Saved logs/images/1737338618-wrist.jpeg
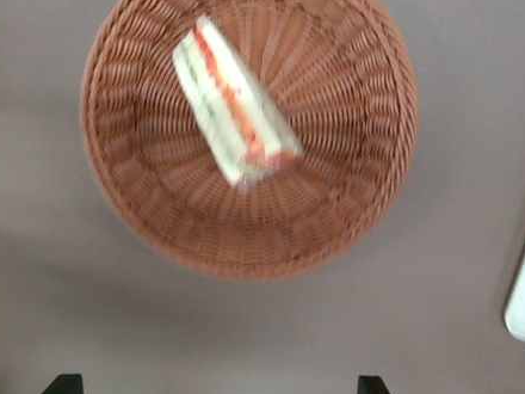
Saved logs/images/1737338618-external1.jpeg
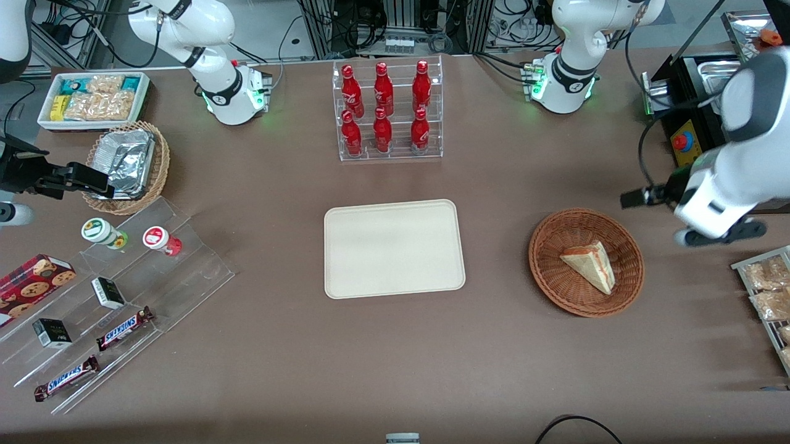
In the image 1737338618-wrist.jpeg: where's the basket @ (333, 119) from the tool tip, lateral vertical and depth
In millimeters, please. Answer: 85 millimeters to the right, then 112 millimeters up, then 298 millimeters forward
